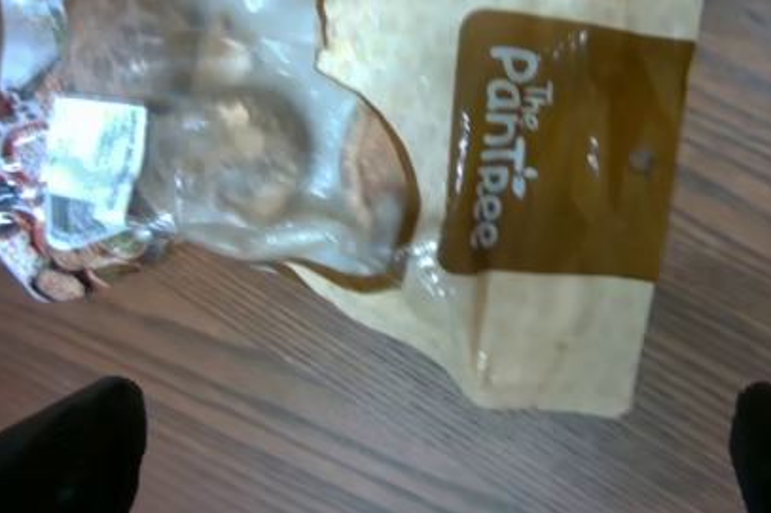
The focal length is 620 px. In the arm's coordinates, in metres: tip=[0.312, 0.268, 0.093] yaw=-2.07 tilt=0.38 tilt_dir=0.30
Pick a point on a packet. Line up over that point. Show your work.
Packet: pixel (474, 182)
Going straight down, the gripper lands at: (520, 272)
Offset right in the picture ≈ -0.012 m
Offset up in the picture ≈ 0.026 m
Picture right, in the arm's axes = (cos(yaw), sin(yaw)) = (cos(-2.07), sin(-2.07)) = (-0.479, -0.878)
Picture up, in the arm's axes = (-sin(yaw), cos(yaw)) = (0.878, -0.479)
Move = offset right × picture right + offset up × picture up = -0.012 × (-0.479, -0.878) + 0.026 × (0.878, -0.479) = (0.029, -0.002) m
Goal = tip + move = (0.312, 0.268) + (0.029, -0.002) = (0.341, 0.266) m
Length of the move = √(0.029² + (-0.002)²) = 0.029 m
Lined up before moving (within 0.02 m)? 0.029 ≥ 0.02, so no
